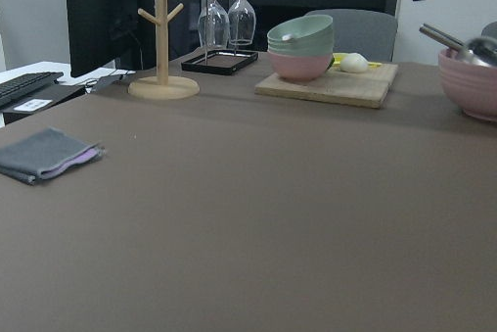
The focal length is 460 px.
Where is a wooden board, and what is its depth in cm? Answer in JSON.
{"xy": [363, 90], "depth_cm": 98.2}
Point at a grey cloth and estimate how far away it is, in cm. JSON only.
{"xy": [43, 155], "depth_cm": 69.0}
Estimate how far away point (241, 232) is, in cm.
50.9
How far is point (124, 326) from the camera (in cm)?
37.7
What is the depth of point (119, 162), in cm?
69.2
